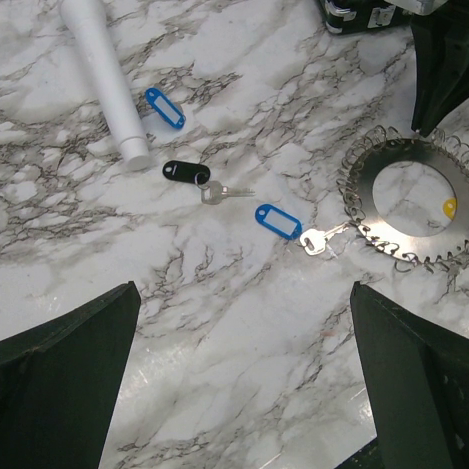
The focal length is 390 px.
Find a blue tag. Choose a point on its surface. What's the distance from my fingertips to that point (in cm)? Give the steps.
Where the fingertips would meet: pixel (243, 294), depth ≈ 14.9 cm
Blue tag: pixel (270, 217), depth ≈ 38.0 cm
Ahead = object depth - fingertip depth = 38.0 - 14.9 = 23.1 cm
Right of the fingertips ≈ 1.6 cm
Down from the fingertips ≈ -4.5 cm
Total distance = sqrt(ahead^2 + right^2 + down^2) = sqrt(23.1^2 + 1.6^2 + (-4.5)^2) = 23.6 cm
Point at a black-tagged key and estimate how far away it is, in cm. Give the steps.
Location: (196, 174)
Edge pixels: (163, 169), (209, 175)
Size in pixels = sqrt((209 - 163)^2 + (175 - 169)^2) = 46 px
Actual size ≈ 4.8 cm
Distance from the camera = focal length * actual size / size in pixels = 390 * 4.8 / 46 = 40.7 cm
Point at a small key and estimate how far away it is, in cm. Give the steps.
Location: (214, 192)
Edge pixels: (201, 193), (254, 193)
Size in pixels = 254 - 201 = 53 px
Actual size ≈ 5.2 cm
Distance from the camera = focal length * actual size / size in pixels = 390 * 5.2 / 53 = 38.3 cm
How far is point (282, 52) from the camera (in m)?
0.45
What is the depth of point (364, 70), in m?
0.45
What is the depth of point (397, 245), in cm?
37.8
